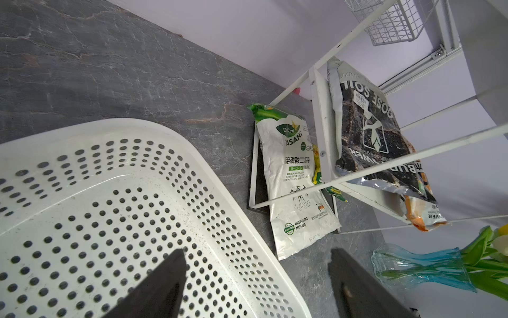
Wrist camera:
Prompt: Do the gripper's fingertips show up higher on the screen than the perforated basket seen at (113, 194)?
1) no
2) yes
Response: 1

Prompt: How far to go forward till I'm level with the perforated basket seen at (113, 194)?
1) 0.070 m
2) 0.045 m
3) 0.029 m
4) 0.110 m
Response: 4

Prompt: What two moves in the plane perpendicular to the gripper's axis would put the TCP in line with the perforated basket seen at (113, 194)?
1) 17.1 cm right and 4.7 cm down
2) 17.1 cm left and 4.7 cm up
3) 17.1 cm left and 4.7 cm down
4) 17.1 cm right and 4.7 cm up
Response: 3

